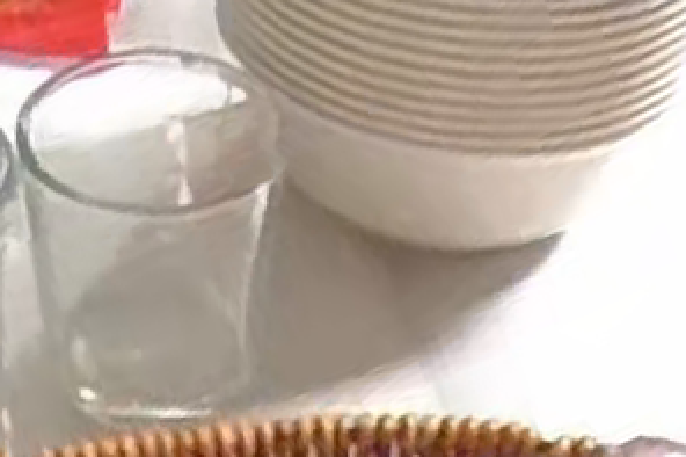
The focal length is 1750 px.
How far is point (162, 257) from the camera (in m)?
0.36
